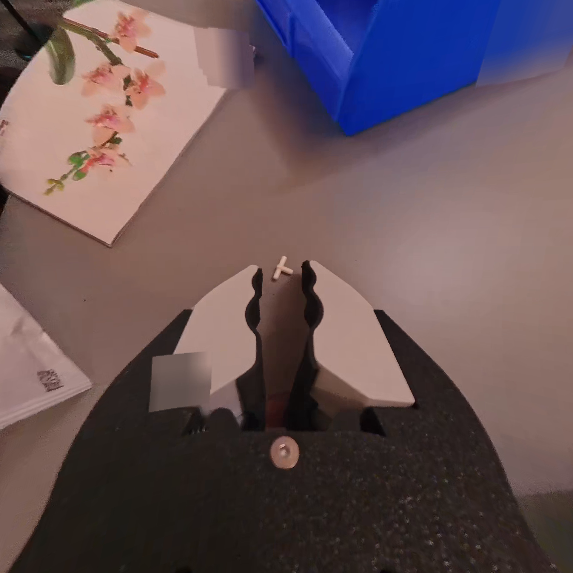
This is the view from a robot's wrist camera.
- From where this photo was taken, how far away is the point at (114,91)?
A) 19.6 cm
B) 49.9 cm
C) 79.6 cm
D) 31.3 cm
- A) 19.6 cm
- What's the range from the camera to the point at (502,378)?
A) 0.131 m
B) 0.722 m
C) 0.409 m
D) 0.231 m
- A) 0.131 m
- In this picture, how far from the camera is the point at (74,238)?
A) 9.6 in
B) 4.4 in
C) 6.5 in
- C) 6.5 in
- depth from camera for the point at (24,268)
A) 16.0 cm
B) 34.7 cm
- A) 16.0 cm
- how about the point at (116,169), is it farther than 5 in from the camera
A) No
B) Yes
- B) Yes
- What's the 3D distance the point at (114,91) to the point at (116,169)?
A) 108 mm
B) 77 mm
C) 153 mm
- B) 77 mm
